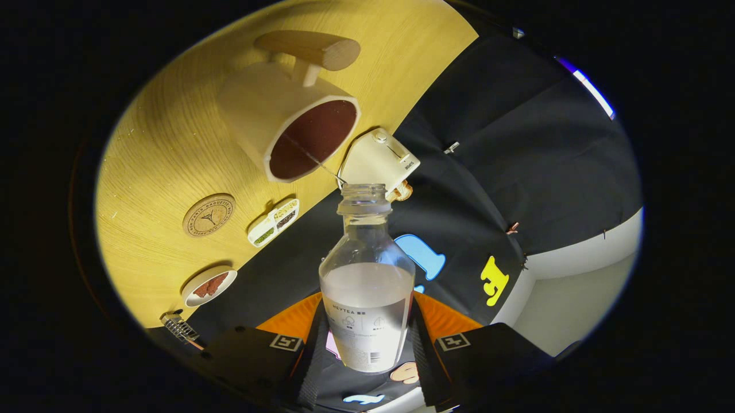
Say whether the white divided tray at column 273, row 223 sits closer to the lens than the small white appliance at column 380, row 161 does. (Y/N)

Y

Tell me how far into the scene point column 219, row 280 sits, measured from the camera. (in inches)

around 11.6 inches

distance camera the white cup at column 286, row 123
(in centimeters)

around 7.6 centimeters

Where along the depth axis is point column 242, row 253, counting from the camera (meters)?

around 0.352 meters

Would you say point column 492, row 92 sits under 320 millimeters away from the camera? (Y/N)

N

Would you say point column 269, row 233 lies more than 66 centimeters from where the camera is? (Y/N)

N

